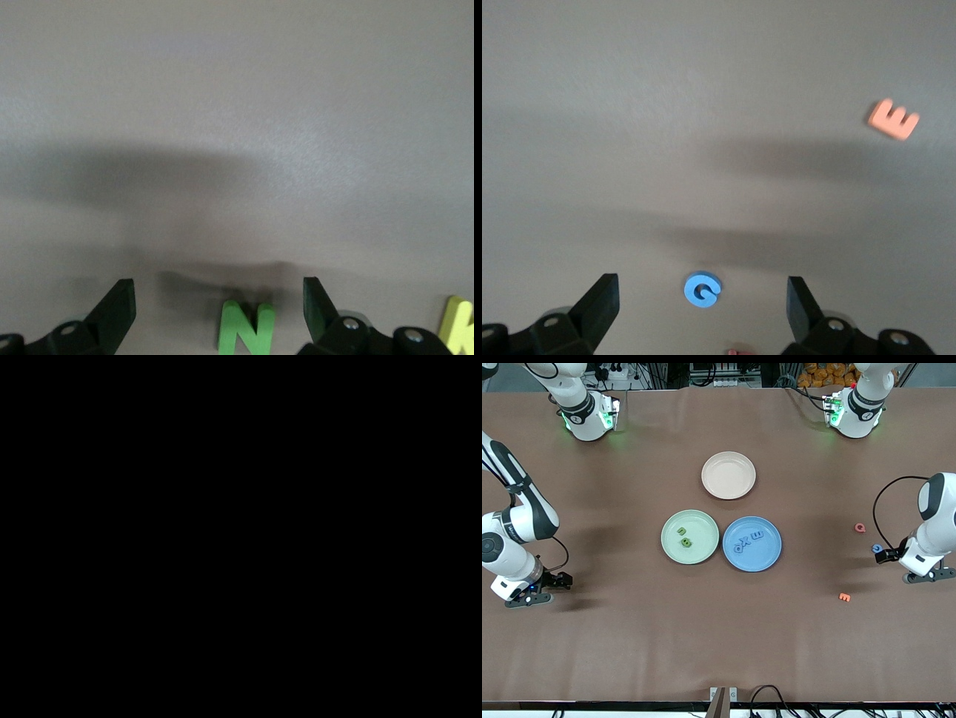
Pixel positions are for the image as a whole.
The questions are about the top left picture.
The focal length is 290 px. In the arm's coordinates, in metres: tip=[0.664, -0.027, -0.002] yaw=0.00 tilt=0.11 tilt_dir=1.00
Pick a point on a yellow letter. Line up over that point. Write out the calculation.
Yellow letter: at (459, 324)
Where the gripper would land: (219, 281)
Error right in the picture ~ 0.141 m
Error up in the picture ~ -0.028 m
Picture right, in the arm's axes = (cos(yaw), sin(yaw)) = (cos(0.00), sin(0.00)) = (1.000, 0.000)
Picture up, in the arm's axes = (-sin(yaw), cos(yaw)) = (0.000, 1.000)
Move = error right * picture right + error up * picture up = 0.141 * (1.000, 0.000) + (-0.028) * (0.000, 1.000) = (0.141, -0.028) m
New position = tip + move = (0.664, -0.027) + (0.141, -0.028) = (0.805, -0.055) m
Distance to move = sqrt(0.141**2 + (-0.028)**2) = 0.144 m
Already lined up (within 0.02 m)? 0.144 >= 0.02, so no
